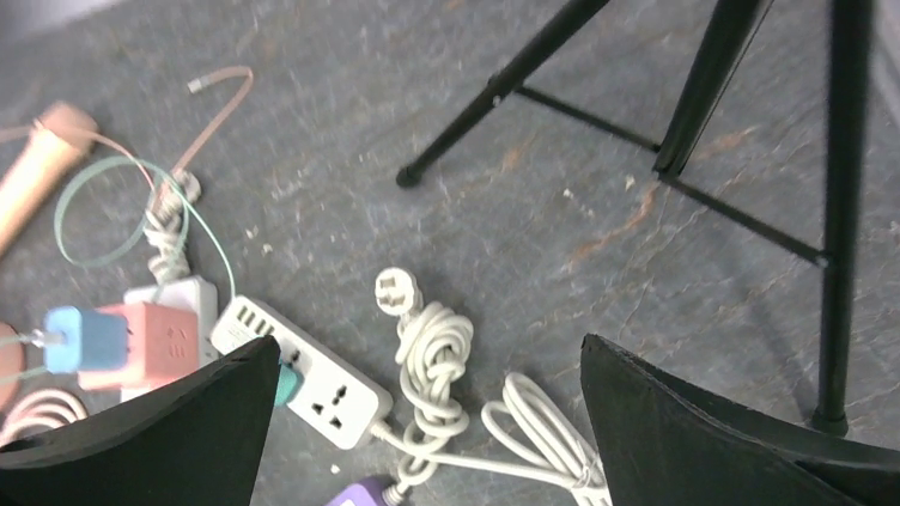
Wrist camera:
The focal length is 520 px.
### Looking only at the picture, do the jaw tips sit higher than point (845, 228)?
No.

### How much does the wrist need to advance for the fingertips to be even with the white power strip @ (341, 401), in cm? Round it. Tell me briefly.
10 cm in the pointing direction.

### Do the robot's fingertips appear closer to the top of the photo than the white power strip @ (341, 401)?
Yes.

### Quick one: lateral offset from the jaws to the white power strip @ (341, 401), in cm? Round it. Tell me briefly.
7 cm to the left or so.

